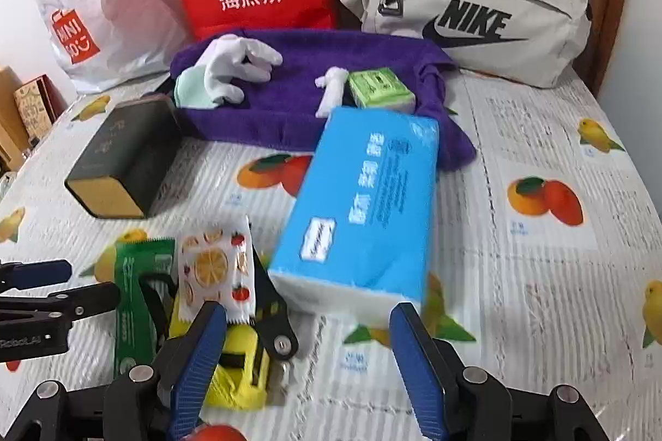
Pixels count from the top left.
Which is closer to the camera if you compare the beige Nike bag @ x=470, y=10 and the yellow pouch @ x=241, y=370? Going with the yellow pouch.
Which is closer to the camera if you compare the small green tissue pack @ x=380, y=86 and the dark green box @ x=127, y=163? Going with the dark green box.
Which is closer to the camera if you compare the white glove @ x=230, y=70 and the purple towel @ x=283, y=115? Going with the purple towel.
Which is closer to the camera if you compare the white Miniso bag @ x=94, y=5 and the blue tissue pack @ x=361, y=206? Going with the blue tissue pack.
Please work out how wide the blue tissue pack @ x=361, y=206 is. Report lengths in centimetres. I'd say 8.5 cm.
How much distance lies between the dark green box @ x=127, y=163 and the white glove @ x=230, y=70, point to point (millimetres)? 168 mm or so.
